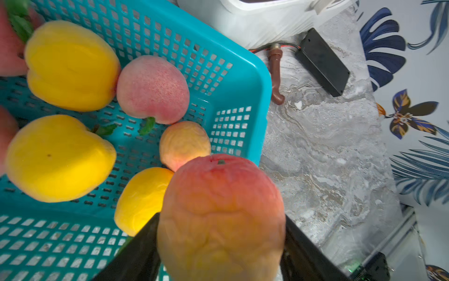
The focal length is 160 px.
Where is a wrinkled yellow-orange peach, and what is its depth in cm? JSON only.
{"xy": [184, 144], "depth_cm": 18.3}
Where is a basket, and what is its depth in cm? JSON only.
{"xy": [61, 241], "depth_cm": 15.9}
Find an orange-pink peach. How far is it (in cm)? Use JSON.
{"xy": [153, 94], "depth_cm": 16.4}
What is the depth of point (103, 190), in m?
0.205
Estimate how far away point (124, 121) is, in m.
0.218
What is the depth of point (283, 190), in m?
0.314
